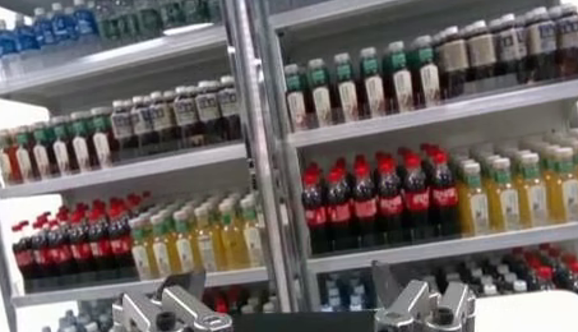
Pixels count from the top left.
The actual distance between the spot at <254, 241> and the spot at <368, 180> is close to 1.2 feet.
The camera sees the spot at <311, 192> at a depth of 3.9 feet.
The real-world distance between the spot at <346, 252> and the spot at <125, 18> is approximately 3.2 feet.
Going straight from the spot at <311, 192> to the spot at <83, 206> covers 2.8 feet.
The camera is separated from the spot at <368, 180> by 3.9 feet.
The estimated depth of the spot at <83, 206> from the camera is 4.9 feet.
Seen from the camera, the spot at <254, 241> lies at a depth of 4.0 feet.
